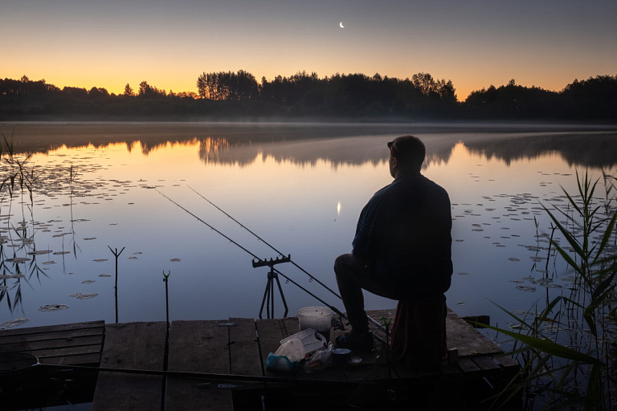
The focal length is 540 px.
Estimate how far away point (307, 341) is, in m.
3.277
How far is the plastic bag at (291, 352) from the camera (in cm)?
312.7
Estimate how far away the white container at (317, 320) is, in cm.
343.8
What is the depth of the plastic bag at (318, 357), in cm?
309.0
